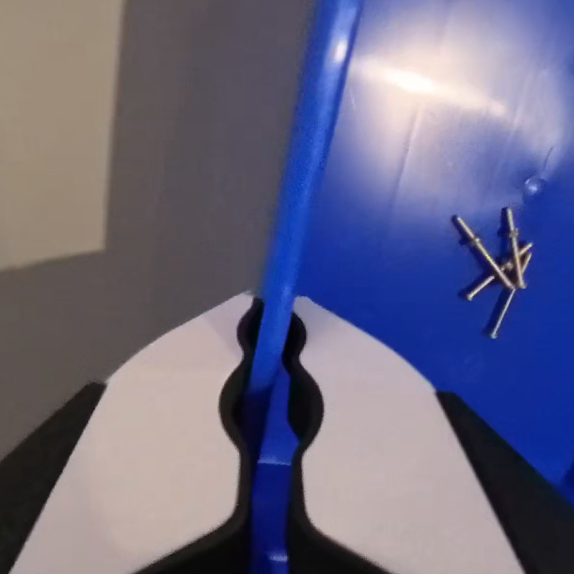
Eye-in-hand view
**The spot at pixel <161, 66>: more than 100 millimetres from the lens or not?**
yep

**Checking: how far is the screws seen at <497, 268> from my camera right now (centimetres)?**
Roughly 20.5 centimetres.

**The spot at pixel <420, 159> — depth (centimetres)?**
Looks like 19.3 centimetres.

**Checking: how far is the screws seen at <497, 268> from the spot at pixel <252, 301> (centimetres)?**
The distance is about 12.3 centimetres.

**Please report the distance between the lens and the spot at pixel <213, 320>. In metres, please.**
The camera is 0.112 metres from the spot at pixel <213, 320>.

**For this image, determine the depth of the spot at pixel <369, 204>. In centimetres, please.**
The camera is 19.5 centimetres from the spot at pixel <369, 204>.

